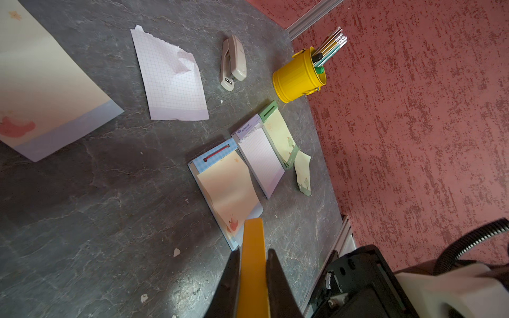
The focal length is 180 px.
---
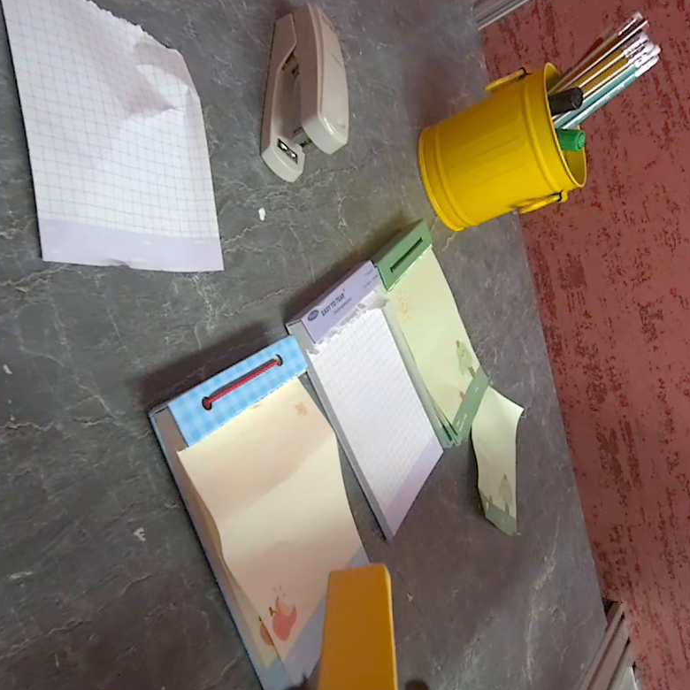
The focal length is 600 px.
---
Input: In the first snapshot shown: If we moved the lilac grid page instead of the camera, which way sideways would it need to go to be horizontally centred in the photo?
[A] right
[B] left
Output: A
